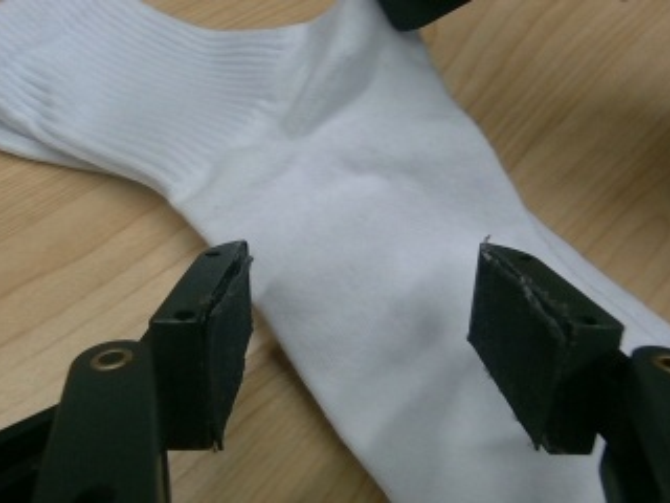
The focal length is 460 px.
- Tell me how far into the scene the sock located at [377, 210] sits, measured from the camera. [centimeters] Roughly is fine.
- roughly 11 cm
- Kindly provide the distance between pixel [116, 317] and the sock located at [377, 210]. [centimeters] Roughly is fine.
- roughly 7 cm
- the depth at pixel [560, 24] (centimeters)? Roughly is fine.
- roughly 21 cm
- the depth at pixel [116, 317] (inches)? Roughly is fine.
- roughly 5 in
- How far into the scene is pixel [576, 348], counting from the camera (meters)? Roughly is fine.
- roughly 0.06 m
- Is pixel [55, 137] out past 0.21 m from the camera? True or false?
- false
